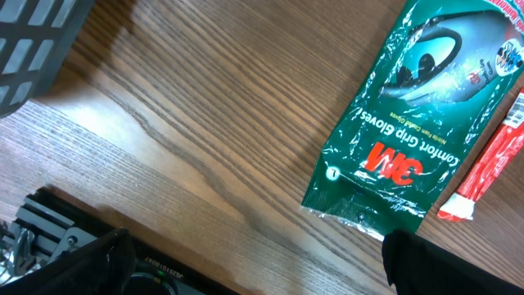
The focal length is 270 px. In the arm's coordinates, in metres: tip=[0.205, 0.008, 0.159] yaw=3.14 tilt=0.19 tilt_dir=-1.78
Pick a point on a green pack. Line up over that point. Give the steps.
Green pack: at (446, 70)
Going straight down, the gripper lands at: (254, 134)
Gap right in the picture ≈ 0.171 m
Gap up in the picture ≈ 0.065 m
Picture right, in the arm's axes = (cos(yaw), sin(yaw)) = (cos(3.14), sin(3.14)) = (-1.000, 0.002)
Picture up, in the arm's axes = (-sin(yaw), cos(yaw)) = (-0.002, -1.000)
Move = gap right * picture right + gap up * picture up = 0.171 * (-1.000, 0.002) + 0.065 * (-0.002, -1.000) = (-0.171, -0.065) m
New position = tip + move = (0.205, 0.008) + (-0.171, -0.065) = (0.034, -0.057) m
Distance to move = sqrt((-0.171)^2 + (-0.065)^2) = 0.183 m
Lined up already (within 0.02 m)? 0.183 >= 0.02, so no
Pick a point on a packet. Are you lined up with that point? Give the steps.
Packet: at (503, 147)
Going straight down, the gripper lands at: (254, 134)
Gap right in the picture ≈ 0.254 m
Gap up in the picture ≈ -0.011 m
Picture right, in the arm's axes = (cos(yaw), sin(yaw)) = (cos(3.14), sin(3.14)) = (-1.000, 0.002)
Picture up, in the arm's axes = (-sin(yaw), cos(yaw)) = (-0.002, -1.000)
Move = gap right * picture right + gap up * picture up = 0.254 * (-1.000, 0.002) + (-0.011) * (-0.002, -1.000) = (-0.254, 0.012) m
New position = tip + move = (0.205, 0.008) + (-0.254, 0.012) = (-0.049, 0.020) m
Distance to move = sqrt((-0.254)^2 + 0.012^2) = 0.254 m
Lined up (within 0.02 m)? 0.254 >= 0.02, so no
